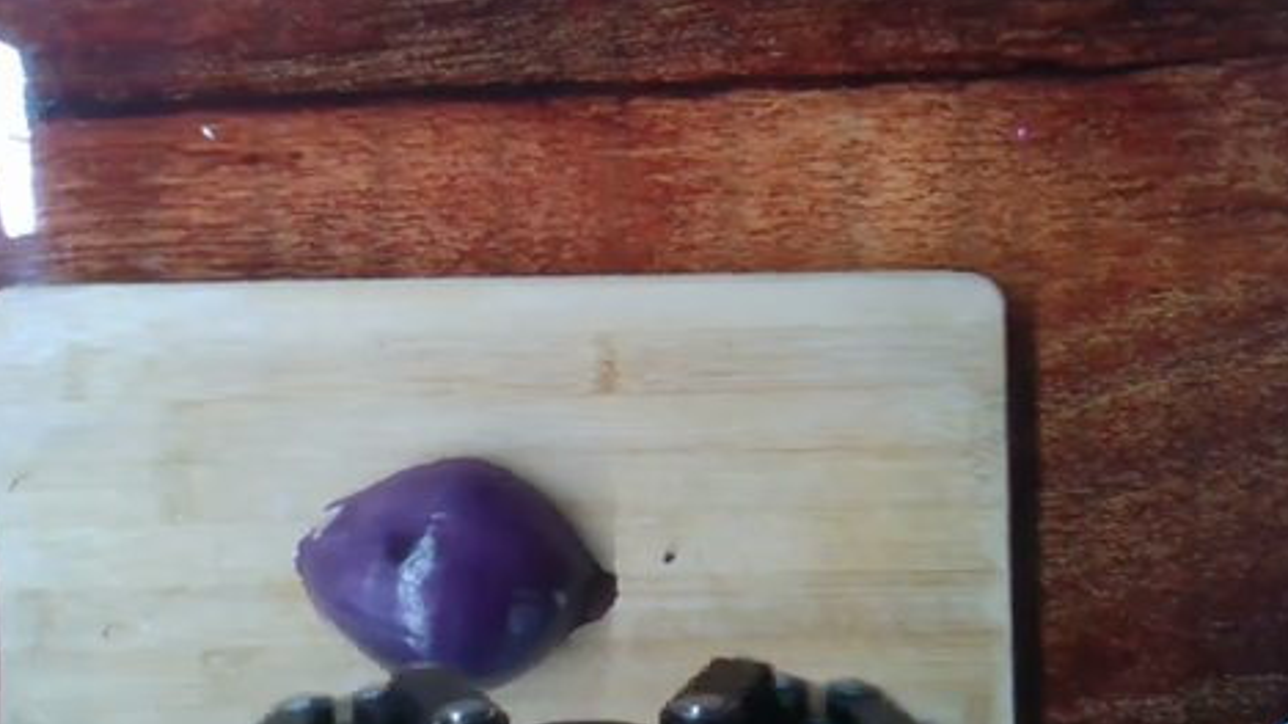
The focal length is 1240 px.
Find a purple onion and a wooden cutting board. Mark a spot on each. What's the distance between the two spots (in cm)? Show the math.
Purple onion: pixel (449, 571), depth ~ 37.5 cm
Wooden cutting board: pixel (749, 417), depth ~ 40.6 cm
Gap in the image plane ~ 10.4 cm
Depth gap = 40.6 - 37.5 = 3.1 cm
Straight-line distance = sqrt(gap in the image plane**2 + depth gap**2) = sqrt(10.4**2 + 3.1**2) = 10.9 cm
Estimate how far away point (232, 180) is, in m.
0.422
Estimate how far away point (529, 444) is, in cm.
40.6
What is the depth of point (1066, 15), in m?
0.425
